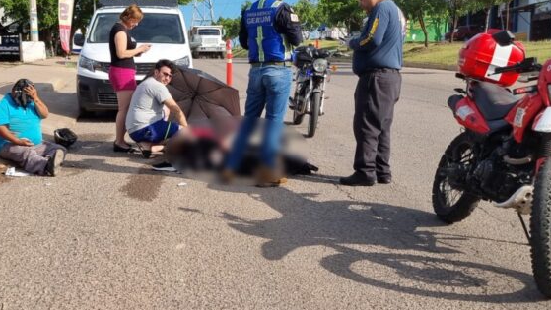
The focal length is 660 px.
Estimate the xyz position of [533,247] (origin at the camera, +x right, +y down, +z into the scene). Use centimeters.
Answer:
(133, 48, 360)

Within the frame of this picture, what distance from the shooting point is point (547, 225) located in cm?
355

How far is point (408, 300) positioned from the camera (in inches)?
146

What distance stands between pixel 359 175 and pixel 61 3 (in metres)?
21.1

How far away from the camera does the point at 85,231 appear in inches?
186

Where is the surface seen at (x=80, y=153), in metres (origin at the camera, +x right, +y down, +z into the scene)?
(-2.32, -0.02, 7.64)

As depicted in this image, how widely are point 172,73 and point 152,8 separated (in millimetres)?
10861

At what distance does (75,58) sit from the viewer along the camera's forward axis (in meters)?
33.2

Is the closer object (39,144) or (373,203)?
(373,203)

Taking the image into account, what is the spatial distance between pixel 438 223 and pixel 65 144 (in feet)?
15.3

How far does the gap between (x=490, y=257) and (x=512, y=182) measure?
55cm

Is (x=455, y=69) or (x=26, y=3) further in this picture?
(x=26, y=3)

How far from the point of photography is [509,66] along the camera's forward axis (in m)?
4.56

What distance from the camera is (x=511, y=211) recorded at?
5.53m

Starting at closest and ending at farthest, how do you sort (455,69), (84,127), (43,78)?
1. (84,127)
2. (43,78)
3. (455,69)

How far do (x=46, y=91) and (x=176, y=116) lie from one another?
1417 centimetres

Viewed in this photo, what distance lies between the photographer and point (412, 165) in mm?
7315

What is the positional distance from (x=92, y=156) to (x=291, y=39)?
18.9ft

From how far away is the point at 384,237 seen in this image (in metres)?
4.75

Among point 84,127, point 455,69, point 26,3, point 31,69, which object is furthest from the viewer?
point 26,3

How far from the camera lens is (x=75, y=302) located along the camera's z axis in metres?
3.51

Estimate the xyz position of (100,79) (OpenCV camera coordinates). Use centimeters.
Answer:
(-265, -115, 969)
